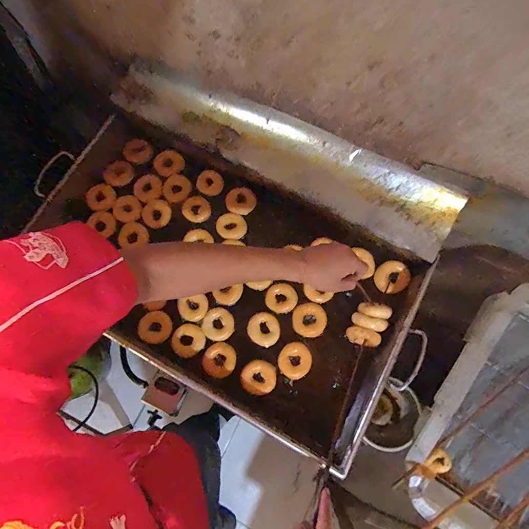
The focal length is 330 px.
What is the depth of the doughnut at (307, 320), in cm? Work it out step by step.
Endpoints: (309, 302), (309, 338)
Physical size ≈ 8.2 cm
Size in the image = 338 - 302 = 36 px
Depth = focal length · physical size / size in the image = 330 · 8.2 / 36 = 75.2 cm
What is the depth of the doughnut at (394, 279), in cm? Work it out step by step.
Endpoints: (373, 277), (410, 277)
Physical size ≈ 8.6 cm
Size in the image = 410 - 373 = 37 px
Depth = focal length · physical size / size in the image = 330 · 8.6 / 37 = 76.7 cm
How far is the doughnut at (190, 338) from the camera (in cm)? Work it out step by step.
Endpoints: (188, 323), (188, 358)
Physical size ≈ 7.8 cm
Size in the image = 358 - 323 = 35 px
Depth = focal length · physical size / size in the image = 330 · 7.8 / 35 = 73.5 cm
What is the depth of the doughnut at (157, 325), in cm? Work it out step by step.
Endpoints: (137, 327), (172, 327)
Physical size ≈ 8.0 cm
Size in the image = 172 - 137 = 35 px
Depth = focal length · physical size / size in the image = 330 · 8.0 / 35 = 75.4 cm
